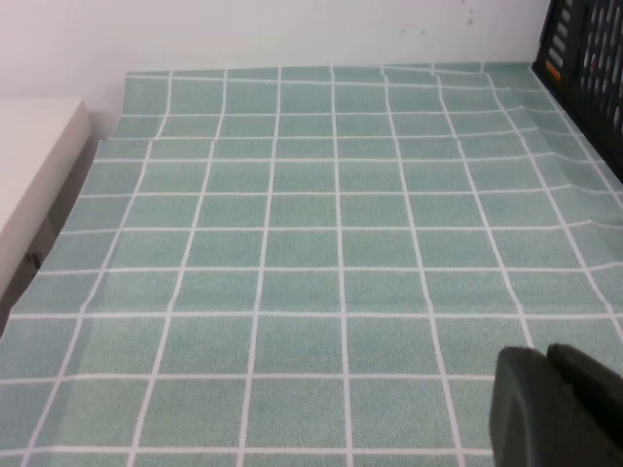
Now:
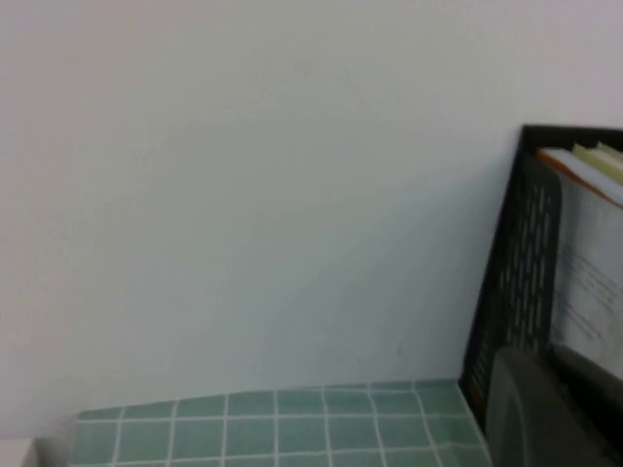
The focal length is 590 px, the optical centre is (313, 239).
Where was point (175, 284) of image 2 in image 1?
out of view
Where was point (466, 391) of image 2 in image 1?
[542, 73]
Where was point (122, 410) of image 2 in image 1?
[171, 71]
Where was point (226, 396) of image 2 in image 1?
[279, 68]
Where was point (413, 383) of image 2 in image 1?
[482, 64]
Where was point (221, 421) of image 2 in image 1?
[275, 84]
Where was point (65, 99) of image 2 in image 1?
out of view
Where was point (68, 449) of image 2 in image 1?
[119, 116]
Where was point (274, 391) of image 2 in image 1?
[331, 67]
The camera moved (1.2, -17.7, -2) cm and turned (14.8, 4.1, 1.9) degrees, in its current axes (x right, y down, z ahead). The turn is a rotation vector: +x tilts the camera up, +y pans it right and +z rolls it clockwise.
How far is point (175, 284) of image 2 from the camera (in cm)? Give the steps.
In image 1: out of view, so can't triangulate
Depth by eye ≈ 53.9 cm
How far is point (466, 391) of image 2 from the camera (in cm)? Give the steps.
In image 1: (542, 73)
Lens distortion: small
With the camera's turn undone = (542, 73) rotated by (-14.8, -4.1, -1.9) degrees = (484, 225)
Disparity in y = 225 - 391 = -166 px
Pixels from centre = 225 - 239 = -14 px
Depth = (focal length · move down - pixels from centre · move ahead) / disparity = (590 · (-17.7) - (-14) · (-2)) / (-166) = (-10443 - 28) / (-166) = -10471 / (-166) = 63.1 cm
